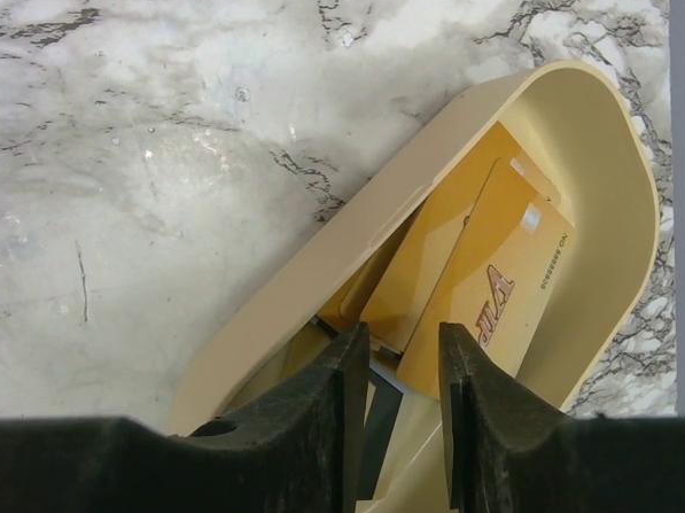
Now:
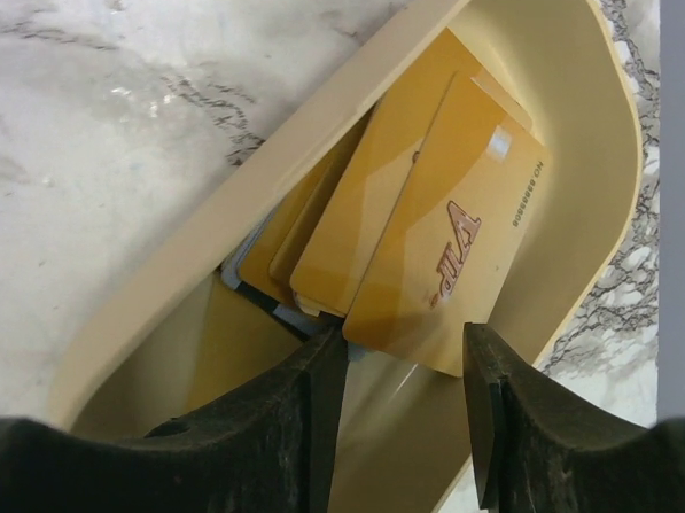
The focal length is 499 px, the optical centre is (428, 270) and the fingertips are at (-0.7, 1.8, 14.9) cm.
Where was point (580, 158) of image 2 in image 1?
[603, 220]
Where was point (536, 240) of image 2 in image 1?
[561, 300]
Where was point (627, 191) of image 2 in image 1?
[645, 249]
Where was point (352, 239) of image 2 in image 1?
[410, 291]
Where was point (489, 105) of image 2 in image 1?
[523, 185]
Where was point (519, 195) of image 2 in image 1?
[546, 262]
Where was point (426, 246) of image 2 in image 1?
[468, 303]
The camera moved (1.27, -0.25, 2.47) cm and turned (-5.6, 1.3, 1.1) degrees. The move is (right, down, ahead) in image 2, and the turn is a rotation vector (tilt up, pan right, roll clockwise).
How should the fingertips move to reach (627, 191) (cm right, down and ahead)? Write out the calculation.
Same point in image 1: (645, 249)
Lens distortion: small
Without the rotation = (645, 249) rotated by (5.6, -1.3, -1.1) degrees = (633, 196)
Disparity in x = 633 - 627 = 6 px, too small to triangulate
Depth: about 17.5 cm
Right of the camera = (x - centre x) * depth / focal length = (627 - 428) * 17.5 / 499 = 7.0 cm
Down from the camera = (y - centre y) * depth / focal length = (191 - 270) * 17.5 / 499 = -2.8 cm
From the fingertips = (right, down, depth) - fingertips = (7.0, -2.8, 17.5) - (-0.7, 1.8, 14.9) = (7.7, -4.6, 2.6) cm
Would closing now pinch that exact spot? no
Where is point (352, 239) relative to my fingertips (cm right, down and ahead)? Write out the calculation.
Same point in image 1: (410, 291)
Lens distortion: small
Without the rotation = (410, 291) rotated by (5.6, -1.3, -1.1) degrees = (399, 243)
Disparity in x = 399 - 352 = 47 px
Pixels from centre = 399 - 428 = -29 px
Depth = (focal length * move right - pixels from centre * move ahead) / disparity = (499 * 1.27 - (-29) * 2.47) / 47 = (633.73 - (-71.63)) / 47 = 705.36 / 47 = 15.0 cm
Right of the camera = (x - centre x) * depth / focal length = (352 - 428) * 15.0 / 499 = -2.3 cm
Down from the camera = (y - centre y) * depth / focal length = (239 - 270) * 15.0 / 499 = -0.9 cm
From the fingertips = (right, down, depth) - fingertips = (-2.3, -0.9, 15.0) - (-0.7, 1.8, 14.9) = (-1.6, -2.7, 0.1) cm
Would closing now pinch that exact spot? no
